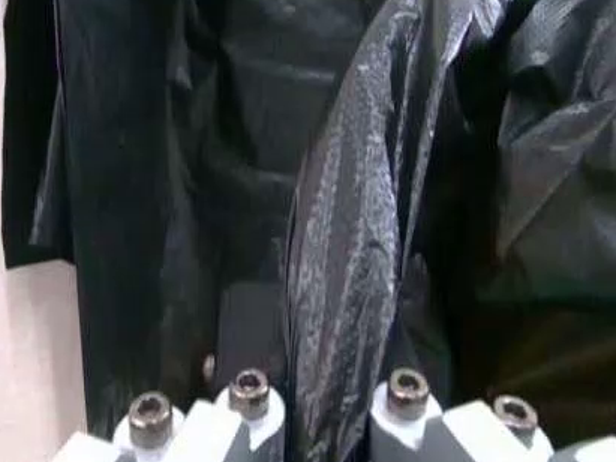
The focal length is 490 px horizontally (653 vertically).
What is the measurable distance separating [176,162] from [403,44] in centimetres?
26.0

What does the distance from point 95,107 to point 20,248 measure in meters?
0.094

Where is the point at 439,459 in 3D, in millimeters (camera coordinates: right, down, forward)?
(21, 28, 79)

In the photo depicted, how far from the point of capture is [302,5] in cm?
35.9

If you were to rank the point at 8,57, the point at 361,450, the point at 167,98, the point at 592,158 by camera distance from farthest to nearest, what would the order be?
the point at 167,98 → the point at 8,57 → the point at 592,158 → the point at 361,450

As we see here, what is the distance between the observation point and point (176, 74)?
13.58 inches

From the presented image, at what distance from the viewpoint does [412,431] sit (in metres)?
0.087

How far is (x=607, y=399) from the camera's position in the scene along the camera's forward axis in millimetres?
146

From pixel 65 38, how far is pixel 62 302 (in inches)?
5.93

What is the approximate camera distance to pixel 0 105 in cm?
28.8

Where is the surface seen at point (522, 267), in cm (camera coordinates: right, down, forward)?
(6.0, 0.8, 14.5)

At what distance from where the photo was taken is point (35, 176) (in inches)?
10.89

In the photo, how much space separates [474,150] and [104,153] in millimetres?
196

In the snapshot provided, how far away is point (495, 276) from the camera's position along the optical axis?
0.149 metres

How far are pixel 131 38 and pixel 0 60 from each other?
0.092 m

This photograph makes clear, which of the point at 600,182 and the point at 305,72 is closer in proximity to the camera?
the point at 600,182

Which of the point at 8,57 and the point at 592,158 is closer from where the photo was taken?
the point at 592,158

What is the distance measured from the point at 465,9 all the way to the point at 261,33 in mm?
247

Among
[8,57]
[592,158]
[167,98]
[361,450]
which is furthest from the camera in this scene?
[167,98]

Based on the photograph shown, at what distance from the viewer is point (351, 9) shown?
370 mm

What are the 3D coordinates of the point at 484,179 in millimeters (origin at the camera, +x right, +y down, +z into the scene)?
(51, -11, 150)

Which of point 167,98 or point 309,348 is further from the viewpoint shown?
point 167,98

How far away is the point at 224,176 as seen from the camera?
36.4cm
